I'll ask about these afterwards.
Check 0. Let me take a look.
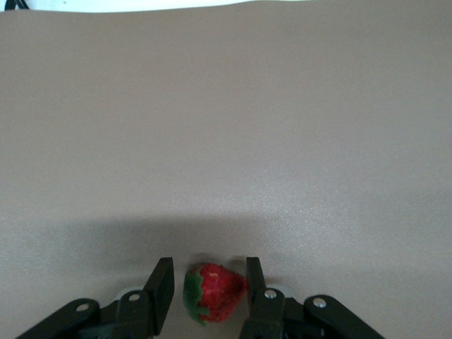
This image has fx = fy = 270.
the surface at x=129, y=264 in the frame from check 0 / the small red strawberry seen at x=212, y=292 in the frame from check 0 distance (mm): 53
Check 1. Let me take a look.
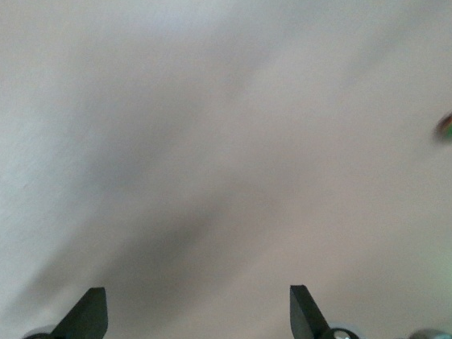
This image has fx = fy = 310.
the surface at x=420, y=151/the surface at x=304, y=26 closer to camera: surface at x=304, y=26
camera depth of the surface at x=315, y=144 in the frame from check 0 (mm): 173
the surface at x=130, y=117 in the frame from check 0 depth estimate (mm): 177
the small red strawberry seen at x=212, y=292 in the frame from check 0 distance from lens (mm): 139
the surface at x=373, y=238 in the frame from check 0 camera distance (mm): 163
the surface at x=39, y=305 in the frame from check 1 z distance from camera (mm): 350
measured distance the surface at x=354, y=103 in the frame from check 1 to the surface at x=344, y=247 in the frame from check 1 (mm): 176
